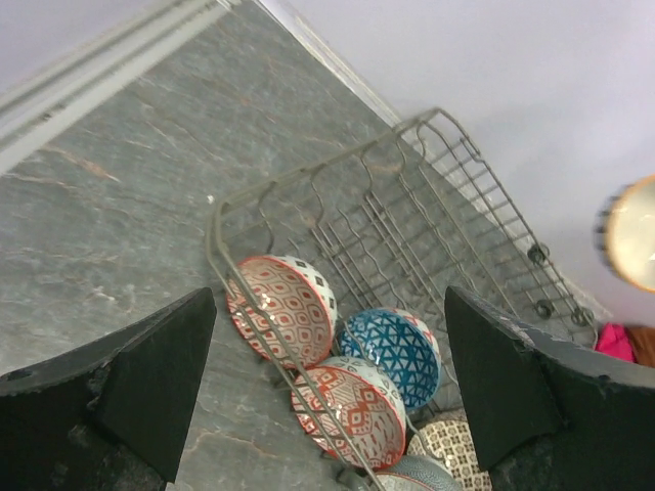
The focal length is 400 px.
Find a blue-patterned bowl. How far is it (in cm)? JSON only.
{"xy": [399, 343], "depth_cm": 41.3}
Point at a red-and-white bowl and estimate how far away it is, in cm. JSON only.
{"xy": [285, 292], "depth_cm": 37.1}
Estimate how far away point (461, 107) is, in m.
0.613
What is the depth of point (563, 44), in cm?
50.2
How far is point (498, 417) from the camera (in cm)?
9.3
